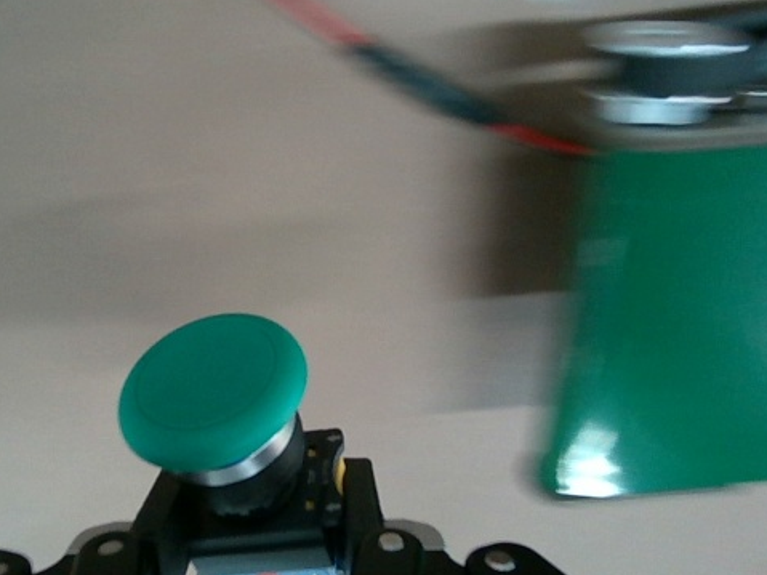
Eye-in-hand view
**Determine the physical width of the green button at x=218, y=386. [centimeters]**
My estimate is 3.9 cm.

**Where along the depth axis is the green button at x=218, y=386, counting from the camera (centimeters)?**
The camera is 12.5 cm from the green button at x=218, y=386.

